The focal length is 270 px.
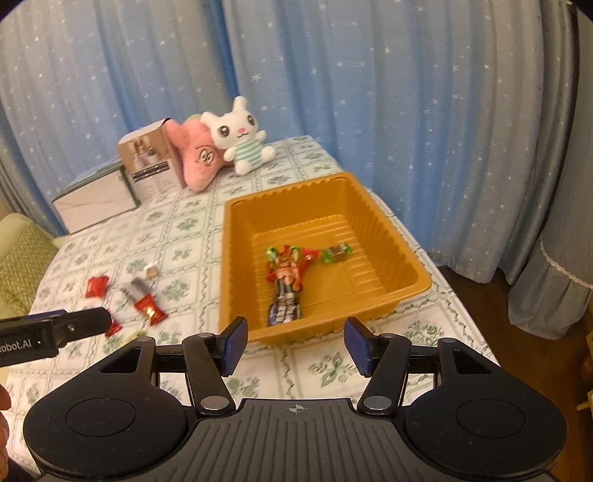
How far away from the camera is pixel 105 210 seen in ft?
2.06

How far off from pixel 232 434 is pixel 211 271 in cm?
38.8

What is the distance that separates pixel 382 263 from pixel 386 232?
0.135 feet

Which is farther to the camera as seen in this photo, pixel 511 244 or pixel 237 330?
pixel 511 244

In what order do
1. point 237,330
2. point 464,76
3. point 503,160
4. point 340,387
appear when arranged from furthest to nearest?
1. point 503,160
2. point 464,76
3. point 340,387
4. point 237,330

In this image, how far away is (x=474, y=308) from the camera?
107.7 cm

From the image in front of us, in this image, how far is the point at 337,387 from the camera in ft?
0.84

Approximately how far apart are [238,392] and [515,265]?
1.34 meters

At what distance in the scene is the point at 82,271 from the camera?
48.3 cm

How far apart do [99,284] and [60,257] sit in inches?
12.40

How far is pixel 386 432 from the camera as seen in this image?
4.7 centimetres

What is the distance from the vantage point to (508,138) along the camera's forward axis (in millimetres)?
706

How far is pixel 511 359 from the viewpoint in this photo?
0.85 meters

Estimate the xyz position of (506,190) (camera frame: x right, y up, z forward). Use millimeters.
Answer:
(811, 256, 818)

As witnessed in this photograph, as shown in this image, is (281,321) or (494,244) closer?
(281,321)

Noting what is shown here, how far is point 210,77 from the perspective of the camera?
656 millimetres

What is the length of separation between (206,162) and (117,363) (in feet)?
2.10

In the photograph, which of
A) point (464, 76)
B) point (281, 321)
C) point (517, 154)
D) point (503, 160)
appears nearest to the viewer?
point (281, 321)

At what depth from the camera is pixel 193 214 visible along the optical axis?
0.55 meters

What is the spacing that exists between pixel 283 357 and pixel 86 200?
691 millimetres

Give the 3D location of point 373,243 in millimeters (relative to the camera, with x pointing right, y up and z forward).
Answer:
(103, 18, 359)

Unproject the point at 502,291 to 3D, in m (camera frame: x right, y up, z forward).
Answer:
(1.026, -0.173, 1.090)

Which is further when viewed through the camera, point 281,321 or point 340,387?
point 281,321
